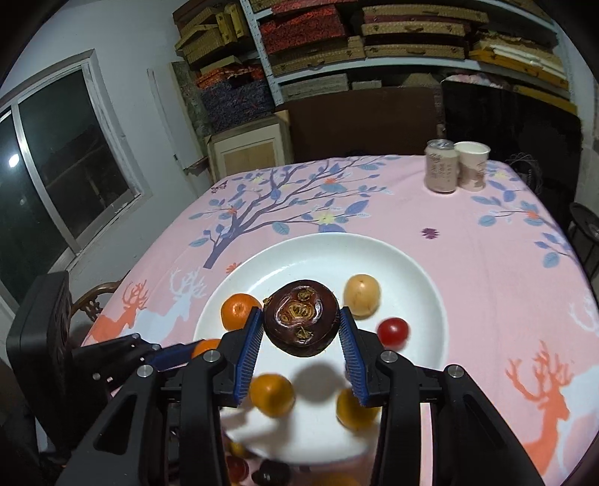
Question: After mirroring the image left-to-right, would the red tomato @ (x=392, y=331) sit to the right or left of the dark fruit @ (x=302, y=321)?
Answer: left

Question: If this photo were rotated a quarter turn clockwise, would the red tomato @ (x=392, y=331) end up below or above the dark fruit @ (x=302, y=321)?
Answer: below

